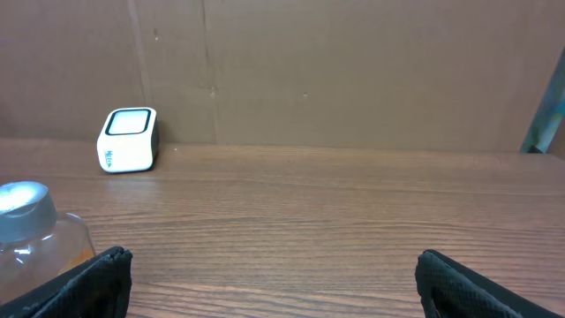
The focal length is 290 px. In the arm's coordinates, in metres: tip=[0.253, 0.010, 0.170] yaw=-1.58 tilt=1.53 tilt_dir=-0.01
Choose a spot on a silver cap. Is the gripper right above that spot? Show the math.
Silver cap: pixel (28, 212)
Spot straight below the gripper: below the image
Offset right in the image ≈ -0.147 m
Offset up in the image ≈ 0.064 m
Image right, in the arm's axes = (cos(yaw), sin(yaw)) = (cos(-1.58), sin(-1.58)) = (-0.009, -1.000)
Image up, in the arm's axes = (-sin(yaw), cos(yaw)) = (1.000, -0.009)
Move = offset right × image right + offset up × image up = -0.147 × (-0.009, -1.000) + 0.064 × (1.000, -0.009) = (0.065, 0.146) m
New position = tip + move = (0.253, 0.010) + (0.065, 0.146) = (0.318, 0.156) m
Distance to move = √(0.065² + 0.146²) = 0.160 m
Lined up (within 0.02 m)? 0.160 ≥ 0.02, so no
